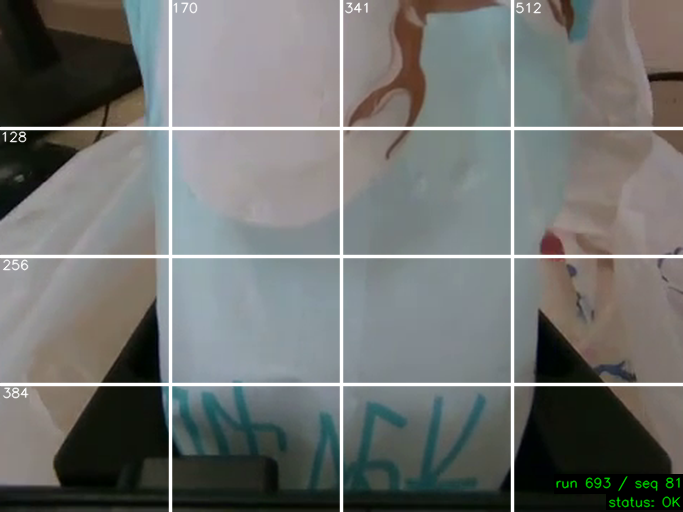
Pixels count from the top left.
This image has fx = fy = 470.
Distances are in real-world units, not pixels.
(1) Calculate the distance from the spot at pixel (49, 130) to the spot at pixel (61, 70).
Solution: 9.4 cm
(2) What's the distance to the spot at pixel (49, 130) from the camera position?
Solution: 34.4 cm
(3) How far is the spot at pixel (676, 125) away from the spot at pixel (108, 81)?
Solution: 42.7 cm
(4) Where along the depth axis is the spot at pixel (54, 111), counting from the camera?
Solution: 35.3 cm
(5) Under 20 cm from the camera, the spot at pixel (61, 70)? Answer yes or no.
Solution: no
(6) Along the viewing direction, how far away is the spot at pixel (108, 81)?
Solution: 38.6 cm
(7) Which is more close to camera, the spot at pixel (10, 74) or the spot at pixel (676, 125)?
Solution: the spot at pixel (676, 125)
